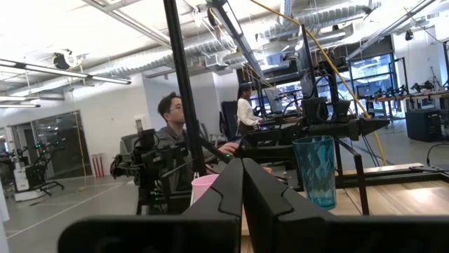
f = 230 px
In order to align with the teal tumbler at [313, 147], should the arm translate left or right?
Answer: right
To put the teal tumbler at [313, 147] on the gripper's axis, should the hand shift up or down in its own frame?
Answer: down
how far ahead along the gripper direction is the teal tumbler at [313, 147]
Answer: 0.348m
